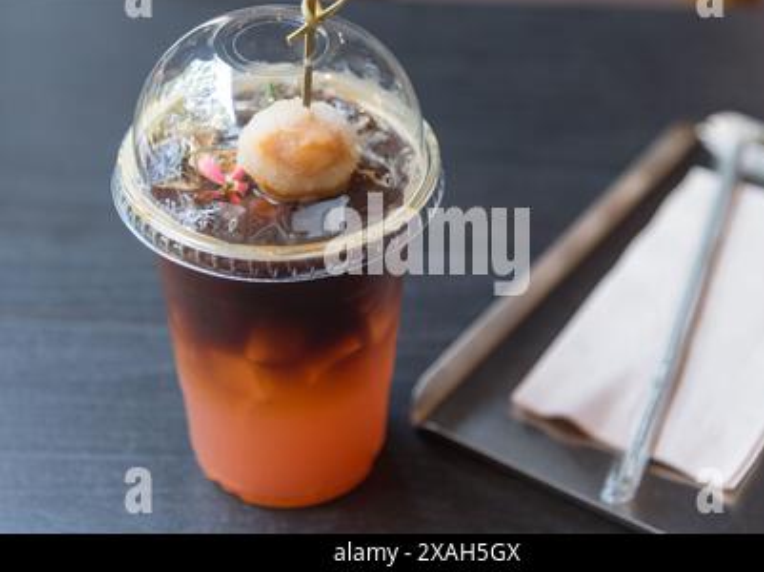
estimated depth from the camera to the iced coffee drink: 58.8 cm
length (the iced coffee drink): 15.2 cm
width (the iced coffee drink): 8.8 cm
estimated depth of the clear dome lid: 61.2 cm
